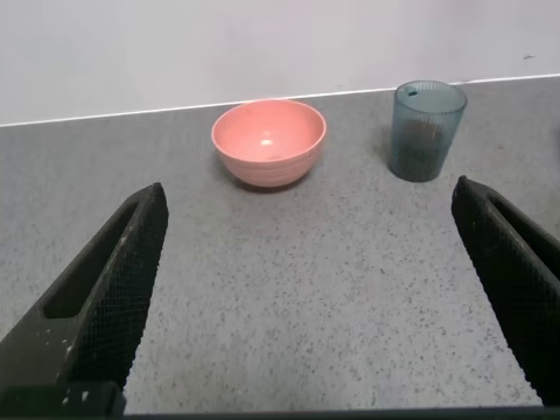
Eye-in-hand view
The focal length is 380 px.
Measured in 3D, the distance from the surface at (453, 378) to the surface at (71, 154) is 60.3 cm.
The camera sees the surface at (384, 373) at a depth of 32.5 cm.
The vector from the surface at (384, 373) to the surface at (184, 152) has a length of 42.3 cm.
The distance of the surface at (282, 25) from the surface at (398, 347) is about 51.4 cm.
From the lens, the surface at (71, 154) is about 59.9 cm away.
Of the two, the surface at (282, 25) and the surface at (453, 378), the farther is the surface at (282, 25).
